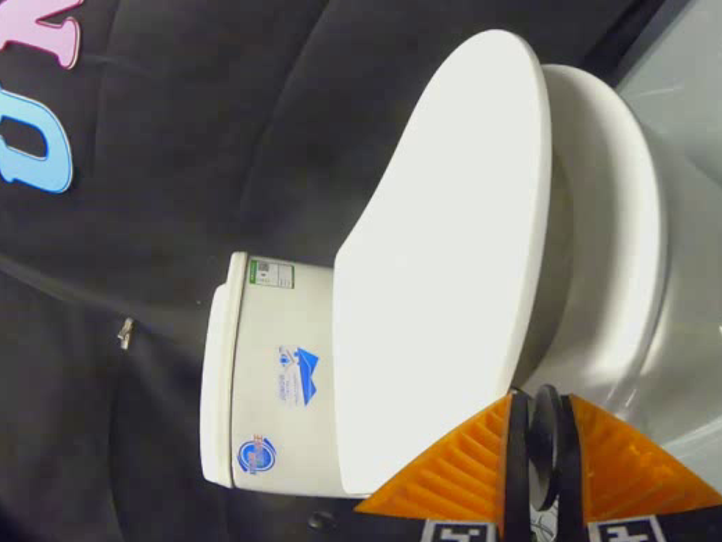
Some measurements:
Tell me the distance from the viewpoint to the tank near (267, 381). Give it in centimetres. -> Estimated at 54.9 cm.
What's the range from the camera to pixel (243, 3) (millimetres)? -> Estimated at 620 mm.
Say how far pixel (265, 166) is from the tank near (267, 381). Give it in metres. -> Around 0.571 m, point to point.
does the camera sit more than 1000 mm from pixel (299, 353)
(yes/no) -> no
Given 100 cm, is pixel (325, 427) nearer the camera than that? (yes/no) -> yes
